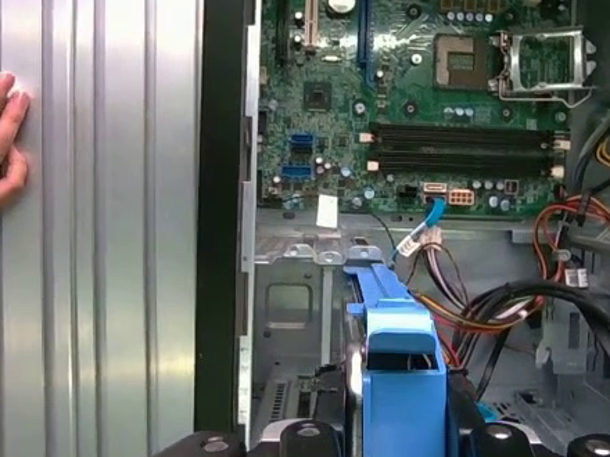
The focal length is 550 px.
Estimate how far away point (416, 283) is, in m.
0.434
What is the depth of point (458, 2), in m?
0.427
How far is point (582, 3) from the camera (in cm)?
42.9
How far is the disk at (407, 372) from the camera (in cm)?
14.3
